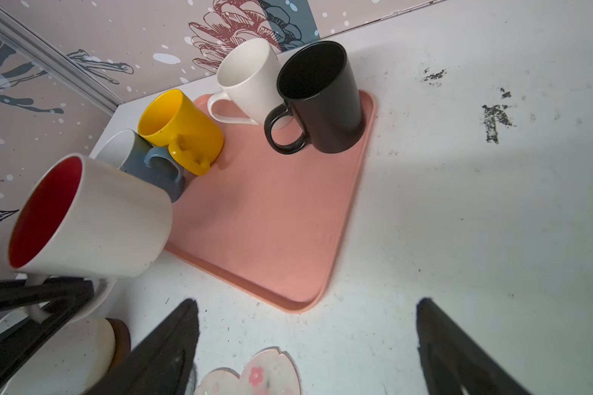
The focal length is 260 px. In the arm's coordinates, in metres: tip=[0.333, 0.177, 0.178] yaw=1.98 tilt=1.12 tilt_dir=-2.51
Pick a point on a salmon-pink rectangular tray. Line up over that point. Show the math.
Salmon-pink rectangular tray: at (261, 215)
Spot straight below the gripper: (385, 335)
Gap right in the image ≈ -0.133 m
Gap up in the image ≈ 0.125 m
Image right, in the arm's axes = (cos(yaw), sin(yaw)) = (cos(1.98), sin(1.98)) = (-0.398, 0.917)
Image up, in the arm's axes = (-sin(yaw), cos(yaw)) = (-0.917, -0.398)
Move = gap right · image right + gap up · image up = -0.133 · (-0.398, 0.917) + 0.125 · (-0.917, -0.398) = (-0.062, -0.172) m
Goal = tip + move = (0.333, 0.177) + (-0.062, -0.172) = (0.271, 0.005) m
Length of the move = √((-0.062)² + (-0.172)²) = 0.183 m
Lined up already (within 0.02 m)? 0.183 ≥ 0.02, so no
